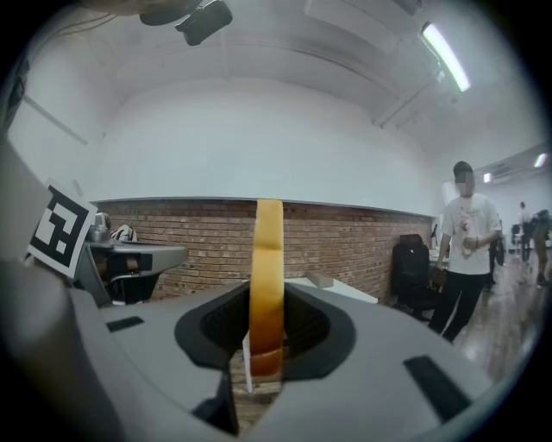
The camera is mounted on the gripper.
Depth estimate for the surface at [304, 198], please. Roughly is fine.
It's roughly 104 cm from the lens.
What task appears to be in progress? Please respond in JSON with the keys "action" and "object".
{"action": "holding an object between the gripper jaws", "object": "long yellow-orange strip"}
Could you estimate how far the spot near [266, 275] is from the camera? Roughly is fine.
The spot near [266, 275] sits about 9 cm away.
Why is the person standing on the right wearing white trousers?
The trousers worn by the person standing on the right are in fact black, not white.
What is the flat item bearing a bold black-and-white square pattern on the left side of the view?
It is a fiducial marker, similar to an ArUco tag.
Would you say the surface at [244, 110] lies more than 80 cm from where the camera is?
yep
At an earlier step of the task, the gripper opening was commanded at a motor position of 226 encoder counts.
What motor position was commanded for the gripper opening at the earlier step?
The commanded motor position was 226 encoder counts.
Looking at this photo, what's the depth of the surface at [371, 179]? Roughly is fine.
The surface at [371, 179] sits about 120 cm away.
